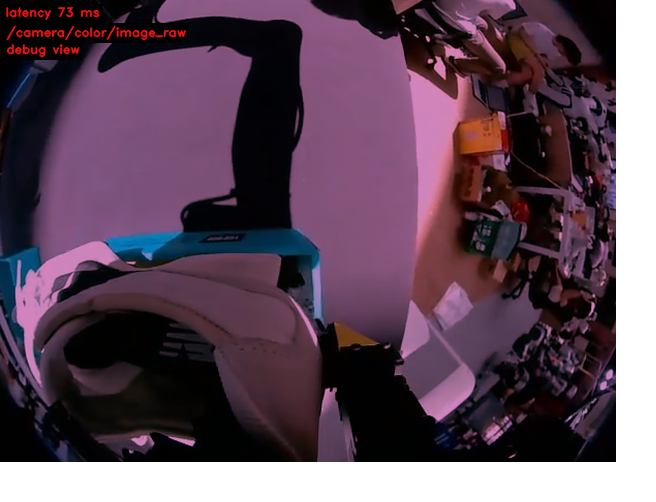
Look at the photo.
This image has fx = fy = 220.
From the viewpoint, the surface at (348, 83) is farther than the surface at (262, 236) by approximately 55 millimeters.
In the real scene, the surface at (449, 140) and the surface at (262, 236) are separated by 1518 millimeters, point to point.
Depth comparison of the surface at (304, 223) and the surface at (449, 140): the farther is the surface at (449, 140).
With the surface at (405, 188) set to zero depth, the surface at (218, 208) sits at -49 millimeters.
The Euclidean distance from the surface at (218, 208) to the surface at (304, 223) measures 142 millimeters.
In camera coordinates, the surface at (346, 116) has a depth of 341 millimeters.
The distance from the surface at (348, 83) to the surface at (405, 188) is 227 millimeters.
